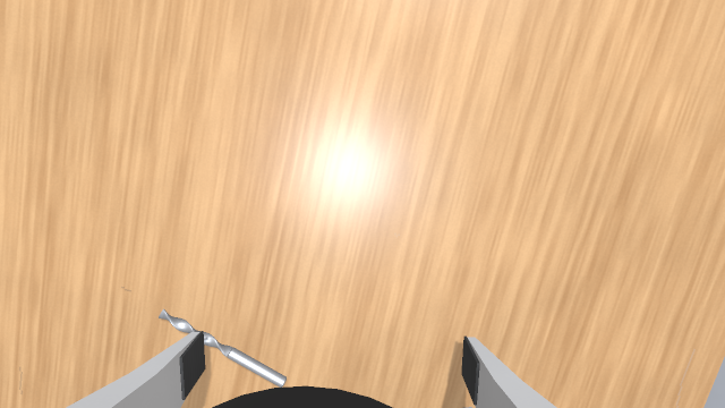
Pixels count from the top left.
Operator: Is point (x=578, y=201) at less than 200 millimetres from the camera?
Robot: yes
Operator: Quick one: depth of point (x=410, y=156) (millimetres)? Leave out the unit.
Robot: 149
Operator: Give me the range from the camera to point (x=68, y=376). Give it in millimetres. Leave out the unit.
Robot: 168
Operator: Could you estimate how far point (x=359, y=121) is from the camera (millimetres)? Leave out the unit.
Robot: 148
